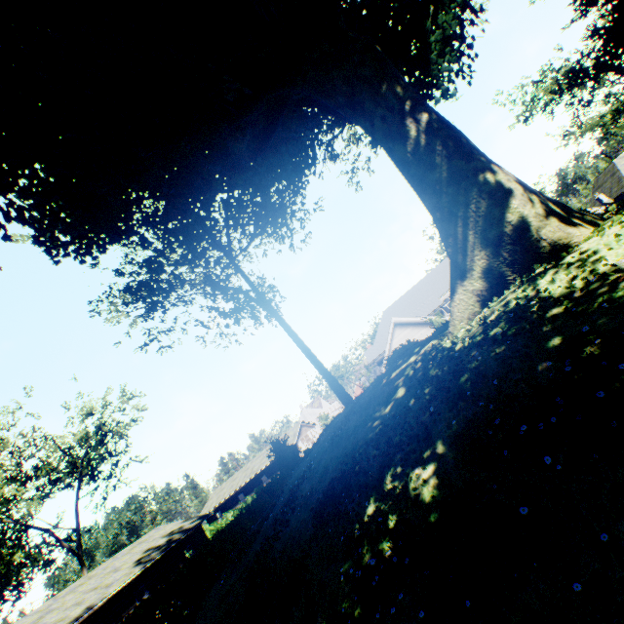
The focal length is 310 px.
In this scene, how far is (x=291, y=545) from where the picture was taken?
7.99 m

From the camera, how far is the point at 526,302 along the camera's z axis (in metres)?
6.02

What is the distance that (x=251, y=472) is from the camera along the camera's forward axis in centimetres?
4934

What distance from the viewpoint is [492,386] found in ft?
17.7

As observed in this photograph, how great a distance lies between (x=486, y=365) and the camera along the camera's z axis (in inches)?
232

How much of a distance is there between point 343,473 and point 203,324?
17584 millimetres

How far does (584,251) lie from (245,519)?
23.4 meters

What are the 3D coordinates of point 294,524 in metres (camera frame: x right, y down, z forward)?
(-0.48, 5.97, 8.78)

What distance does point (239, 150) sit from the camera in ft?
52.3

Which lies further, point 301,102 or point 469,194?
point 301,102

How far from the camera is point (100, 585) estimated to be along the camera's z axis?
21.3 m

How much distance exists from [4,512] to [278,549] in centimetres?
3712

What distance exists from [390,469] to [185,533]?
27.9 metres

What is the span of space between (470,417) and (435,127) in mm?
7269

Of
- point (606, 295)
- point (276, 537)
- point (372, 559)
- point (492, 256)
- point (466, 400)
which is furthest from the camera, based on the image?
point (276, 537)

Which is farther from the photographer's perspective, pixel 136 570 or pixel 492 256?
pixel 136 570

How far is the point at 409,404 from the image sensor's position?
7602mm

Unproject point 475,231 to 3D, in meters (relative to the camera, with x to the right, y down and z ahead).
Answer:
(4.11, -2.02, 7.85)

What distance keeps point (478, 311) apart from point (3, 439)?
39.7 m

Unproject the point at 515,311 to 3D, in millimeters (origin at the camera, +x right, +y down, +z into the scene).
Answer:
(4014, -10, 6160)

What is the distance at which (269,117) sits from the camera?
13.1 m

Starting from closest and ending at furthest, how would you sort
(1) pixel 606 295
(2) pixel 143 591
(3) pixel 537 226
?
(1) pixel 606 295 < (3) pixel 537 226 < (2) pixel 143 591

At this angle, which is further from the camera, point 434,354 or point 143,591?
point 143,591
